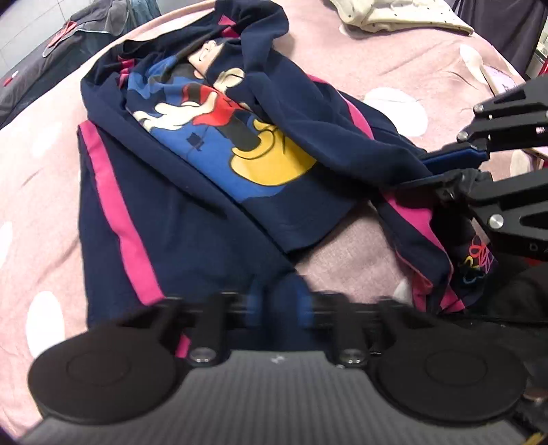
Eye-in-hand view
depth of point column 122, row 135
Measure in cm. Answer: 20.5 cm.
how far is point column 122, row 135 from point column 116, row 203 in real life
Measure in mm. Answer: 76 mm.
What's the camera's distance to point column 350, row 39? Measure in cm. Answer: 27.4 cm.
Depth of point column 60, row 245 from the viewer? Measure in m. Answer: 0.173 m.
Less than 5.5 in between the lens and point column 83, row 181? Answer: No.
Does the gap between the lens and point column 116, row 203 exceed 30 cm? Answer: No.
